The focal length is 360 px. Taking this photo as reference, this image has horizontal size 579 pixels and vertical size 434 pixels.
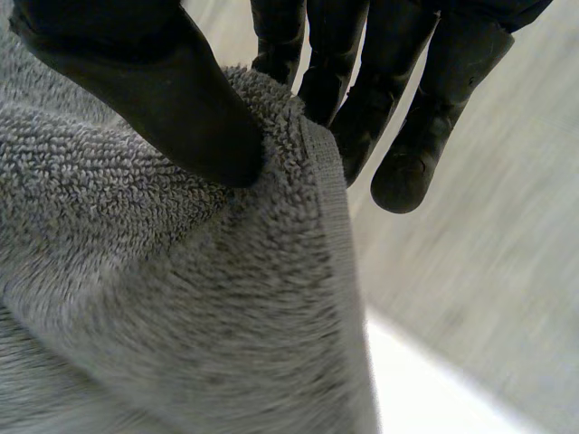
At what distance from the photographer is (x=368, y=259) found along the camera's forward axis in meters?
0.571

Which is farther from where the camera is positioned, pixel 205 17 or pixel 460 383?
pixel 205 17

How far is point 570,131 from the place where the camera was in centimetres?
44.3

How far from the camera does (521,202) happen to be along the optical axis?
1.535ft

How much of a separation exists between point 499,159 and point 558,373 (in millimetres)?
284

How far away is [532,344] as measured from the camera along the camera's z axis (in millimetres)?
460

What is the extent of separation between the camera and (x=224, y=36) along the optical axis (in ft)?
2.382

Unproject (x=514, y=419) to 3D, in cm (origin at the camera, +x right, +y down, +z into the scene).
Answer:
(30.2, 27.3, 46.8)

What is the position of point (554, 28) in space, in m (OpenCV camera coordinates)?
(0.343, -0.238, 0.453)

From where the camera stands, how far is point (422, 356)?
0.525 m

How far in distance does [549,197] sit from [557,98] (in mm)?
127

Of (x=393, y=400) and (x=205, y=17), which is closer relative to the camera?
(x=393, y=400)

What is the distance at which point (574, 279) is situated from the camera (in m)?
0.439

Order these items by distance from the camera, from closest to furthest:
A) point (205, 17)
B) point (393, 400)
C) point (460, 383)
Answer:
1. point (393, 400)
2. point (460, 383)
3. point (205, 17)

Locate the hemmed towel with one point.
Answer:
(182, 299)

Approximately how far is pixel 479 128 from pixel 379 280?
0.868 ft

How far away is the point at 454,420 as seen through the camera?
40.9 centimetres

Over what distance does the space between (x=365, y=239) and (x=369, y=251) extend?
2.1cm
